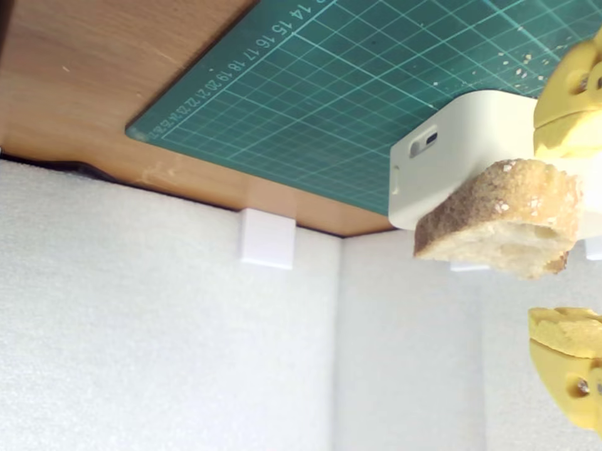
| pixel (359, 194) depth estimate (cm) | 46.3 |
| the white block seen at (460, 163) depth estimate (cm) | 27.0 |
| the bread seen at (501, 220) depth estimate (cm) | 22.5 |
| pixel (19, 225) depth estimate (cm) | 42.4 |
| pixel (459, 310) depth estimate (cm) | 50.1 |
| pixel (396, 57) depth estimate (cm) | 24.8 |
